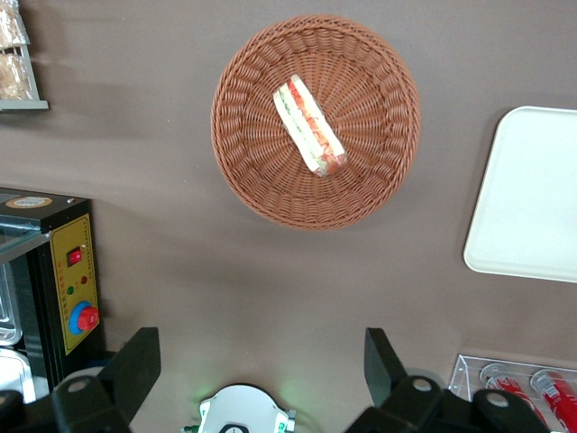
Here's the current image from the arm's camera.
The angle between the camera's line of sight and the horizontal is 71 degrees.
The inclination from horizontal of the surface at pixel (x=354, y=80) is 2 degrees.
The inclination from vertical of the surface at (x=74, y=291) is 1 degree.
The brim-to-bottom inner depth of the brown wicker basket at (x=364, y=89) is 0.045 m.
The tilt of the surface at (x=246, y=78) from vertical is 29 degrees.
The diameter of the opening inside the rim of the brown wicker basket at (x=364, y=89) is 0.276 m.
